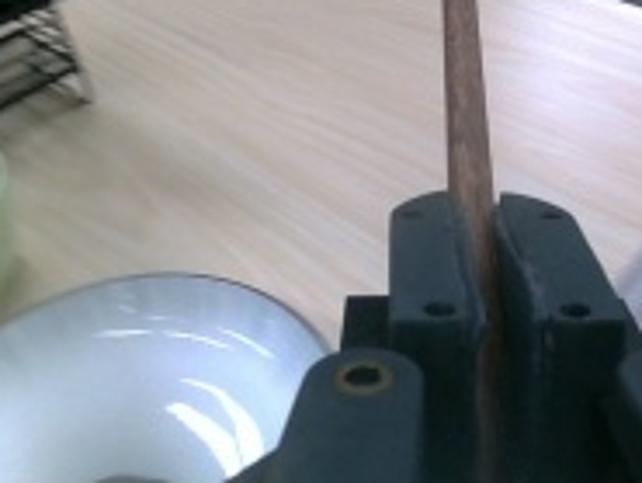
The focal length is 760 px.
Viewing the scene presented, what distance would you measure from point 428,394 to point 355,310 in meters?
0.016

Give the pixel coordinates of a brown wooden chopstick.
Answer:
(463, 92)

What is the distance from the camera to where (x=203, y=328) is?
1.082 feet

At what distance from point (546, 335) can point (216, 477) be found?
0.775 ft

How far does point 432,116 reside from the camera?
44.8 centimetres

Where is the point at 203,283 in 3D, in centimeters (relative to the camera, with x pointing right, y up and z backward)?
(-4.8, -1.7, -32.8)

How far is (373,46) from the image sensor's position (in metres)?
0.515

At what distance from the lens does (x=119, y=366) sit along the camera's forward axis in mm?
332

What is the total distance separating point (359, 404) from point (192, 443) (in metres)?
0.249

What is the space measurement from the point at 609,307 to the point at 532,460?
0.059ft

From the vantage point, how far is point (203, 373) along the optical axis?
322 millimetres

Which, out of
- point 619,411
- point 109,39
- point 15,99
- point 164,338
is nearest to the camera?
point 619,411

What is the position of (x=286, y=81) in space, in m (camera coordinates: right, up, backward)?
(-0.021, 0.106, -0.500)

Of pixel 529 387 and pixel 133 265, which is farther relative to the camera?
pixel 133 265

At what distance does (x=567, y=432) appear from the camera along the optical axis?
7.6 centimetres

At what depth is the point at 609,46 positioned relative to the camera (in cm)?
47.4

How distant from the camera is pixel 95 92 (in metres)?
0.524

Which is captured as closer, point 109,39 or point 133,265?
point 133,265
